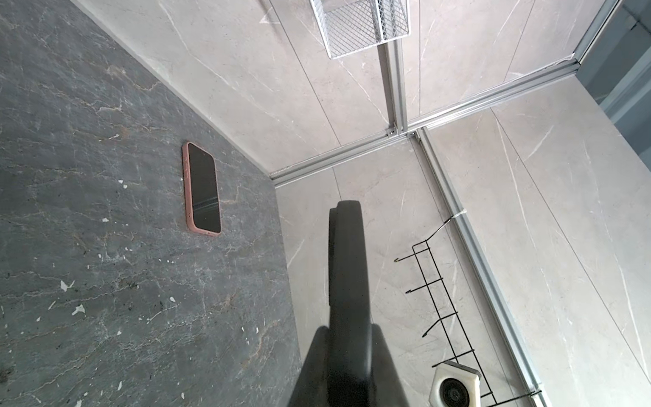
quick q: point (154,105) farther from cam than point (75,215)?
Yes.
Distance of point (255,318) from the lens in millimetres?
Roughly 560 mm.
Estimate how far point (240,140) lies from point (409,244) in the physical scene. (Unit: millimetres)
Roughly 509 mm.
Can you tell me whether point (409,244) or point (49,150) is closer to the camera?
Point (49,150).
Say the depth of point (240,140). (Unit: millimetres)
Roughly 737 mm.
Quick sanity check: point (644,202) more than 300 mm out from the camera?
Yes.
